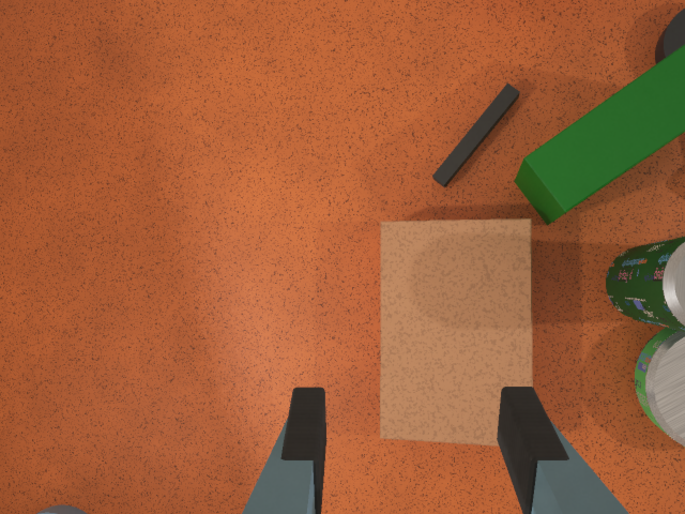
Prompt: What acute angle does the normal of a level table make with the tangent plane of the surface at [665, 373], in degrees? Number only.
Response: 90

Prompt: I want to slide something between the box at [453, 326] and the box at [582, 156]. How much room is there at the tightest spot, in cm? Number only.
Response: 1.1

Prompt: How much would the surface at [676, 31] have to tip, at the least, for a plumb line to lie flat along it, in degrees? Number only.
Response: 90

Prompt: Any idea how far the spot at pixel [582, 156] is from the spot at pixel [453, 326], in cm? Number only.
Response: 13.7

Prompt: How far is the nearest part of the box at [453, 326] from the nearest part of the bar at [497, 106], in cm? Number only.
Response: 2.8

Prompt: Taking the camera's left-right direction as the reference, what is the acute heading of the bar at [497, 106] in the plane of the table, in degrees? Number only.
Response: 50

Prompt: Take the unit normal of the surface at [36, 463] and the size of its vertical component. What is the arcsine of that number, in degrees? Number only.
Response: 90

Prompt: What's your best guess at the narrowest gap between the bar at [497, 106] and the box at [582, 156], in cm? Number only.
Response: 3.7

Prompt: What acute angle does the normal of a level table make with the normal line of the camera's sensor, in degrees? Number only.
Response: 13

